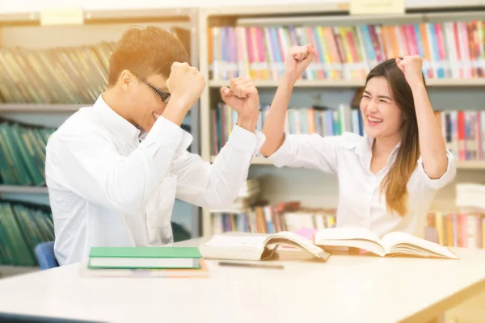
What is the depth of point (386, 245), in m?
3.385
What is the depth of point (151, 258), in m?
3.147
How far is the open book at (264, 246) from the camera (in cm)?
333.3
